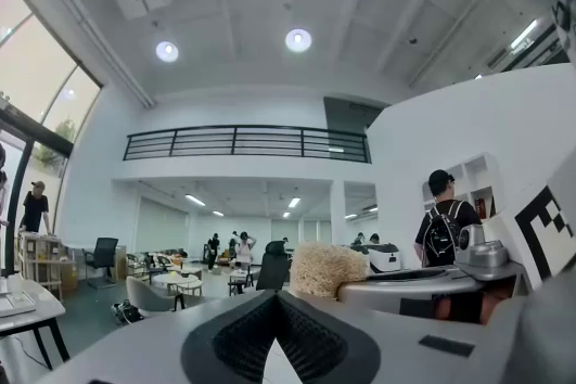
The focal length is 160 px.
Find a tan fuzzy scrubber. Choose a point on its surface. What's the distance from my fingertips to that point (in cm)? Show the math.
Where the fingertips would meet: pixel (284, 285), depth ≈ 11.0 cm
Tan fuzzy scrubber: pixel (322, 267), depth ≈ 13.1 cm
Ahead = object depth − fingertip depth = 13.1 − 11.0 = 2.1 cm
Right of the fingertips ≈ 3.4 cm
Down from the fingertips ≈ -0.5 cm
Straight-line distance = √(ahead² + right² + down²) = √(2.1² + 3.4² + (-0.5)²) = 4.0 cm
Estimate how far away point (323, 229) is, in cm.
617.7
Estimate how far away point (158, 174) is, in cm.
316.8
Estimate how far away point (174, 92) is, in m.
3.557
